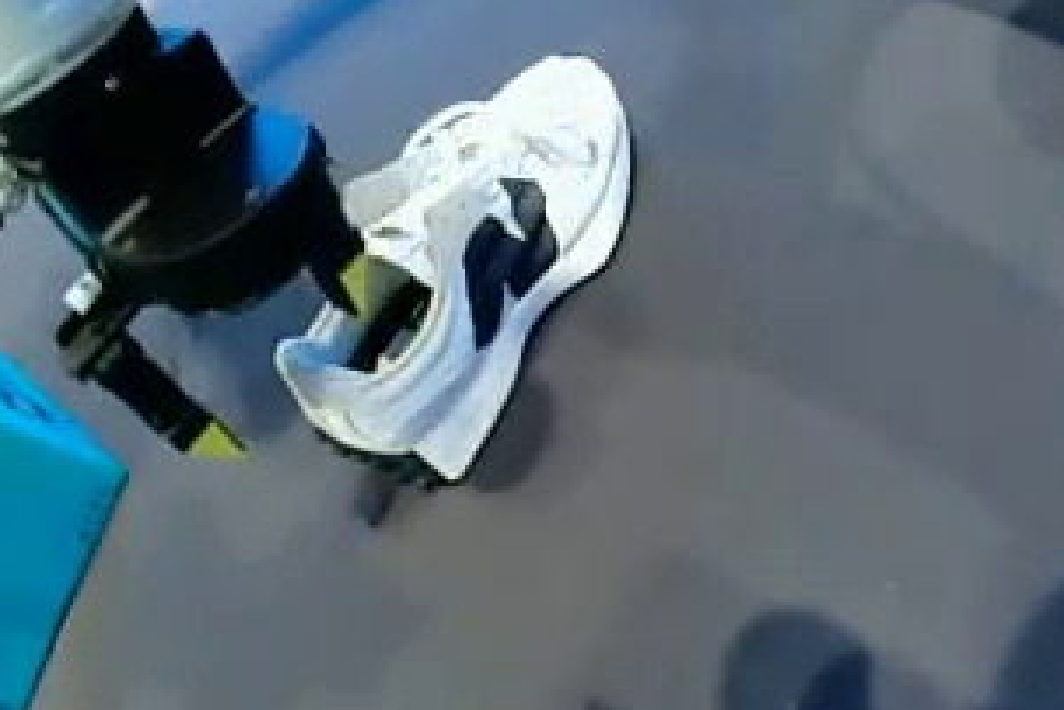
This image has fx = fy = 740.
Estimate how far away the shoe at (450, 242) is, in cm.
42.2
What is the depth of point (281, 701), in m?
0.447
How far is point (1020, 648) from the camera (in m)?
0.252
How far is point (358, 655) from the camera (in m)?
0.429
